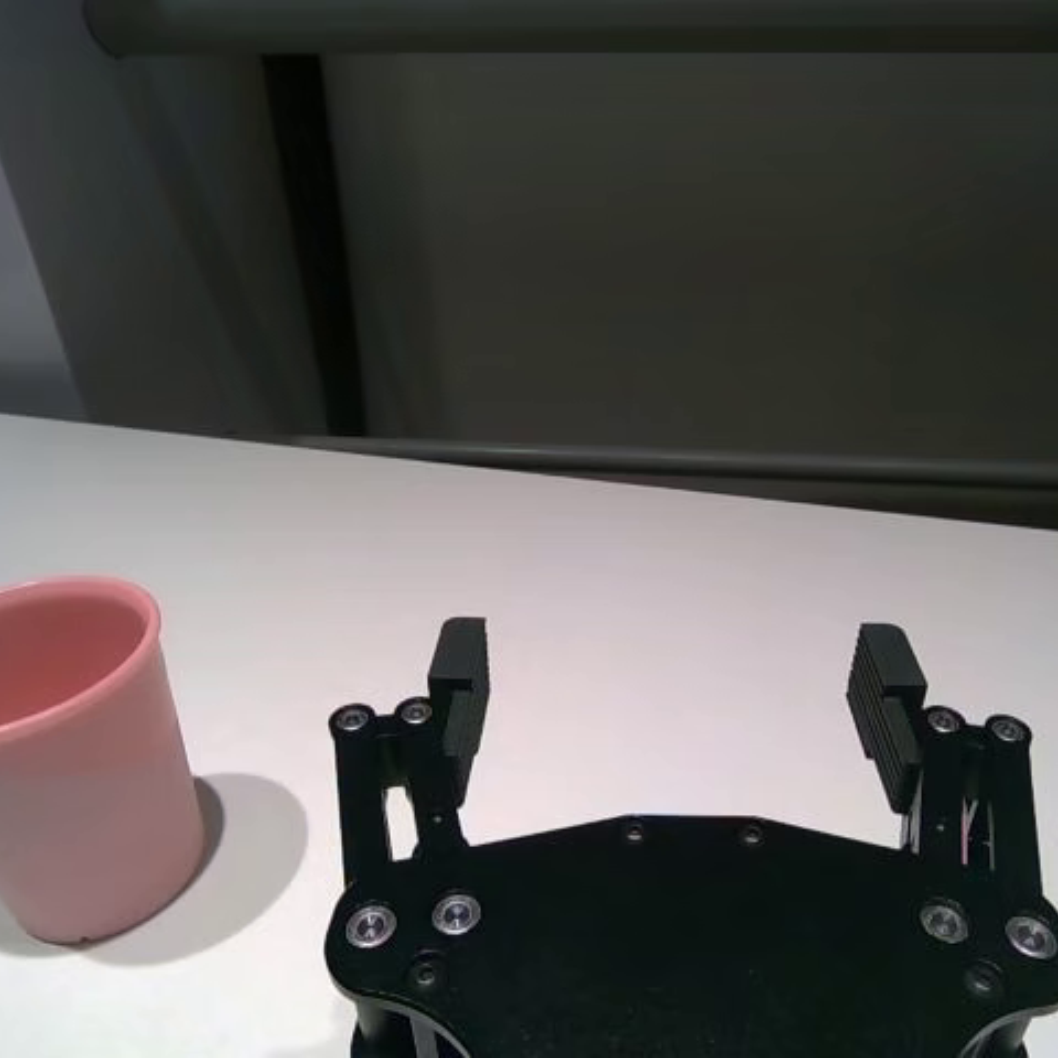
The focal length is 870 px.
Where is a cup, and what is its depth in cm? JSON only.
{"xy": [54, 750], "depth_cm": 20.4}
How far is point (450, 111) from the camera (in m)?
0.829
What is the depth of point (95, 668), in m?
0.255
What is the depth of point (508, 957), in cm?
10.1
